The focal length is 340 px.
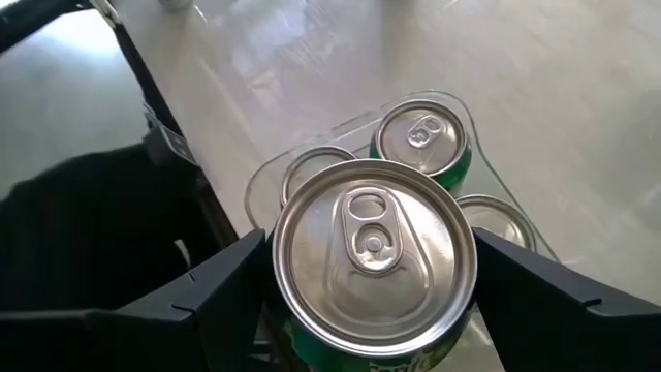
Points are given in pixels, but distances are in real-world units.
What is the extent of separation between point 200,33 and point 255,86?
14.4 cm

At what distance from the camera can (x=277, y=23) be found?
45.4 centimetres

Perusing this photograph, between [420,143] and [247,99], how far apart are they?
275 mm

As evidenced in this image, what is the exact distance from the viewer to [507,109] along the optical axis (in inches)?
13.50

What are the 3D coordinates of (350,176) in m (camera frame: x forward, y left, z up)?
(0.100, -0.004, 0.003)

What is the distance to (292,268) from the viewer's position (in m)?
0.087

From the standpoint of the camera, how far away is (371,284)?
0.085 metres

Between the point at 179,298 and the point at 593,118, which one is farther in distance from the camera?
the point at 593,118

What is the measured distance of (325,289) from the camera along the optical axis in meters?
0.085

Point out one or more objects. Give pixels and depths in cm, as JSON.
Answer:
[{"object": "green soda can", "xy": [374, 243], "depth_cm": 8.9}]

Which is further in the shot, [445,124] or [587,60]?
[587,60]

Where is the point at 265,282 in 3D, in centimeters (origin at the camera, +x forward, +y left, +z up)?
(9.8, 2.1, -2.8)

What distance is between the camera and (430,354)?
0.081 meters

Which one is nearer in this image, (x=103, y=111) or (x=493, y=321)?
(x=493, y=321)

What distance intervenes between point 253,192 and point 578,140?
0.329 m

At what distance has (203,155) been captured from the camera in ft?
1.298

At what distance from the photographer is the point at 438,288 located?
85mm

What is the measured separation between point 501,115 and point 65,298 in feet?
1.681
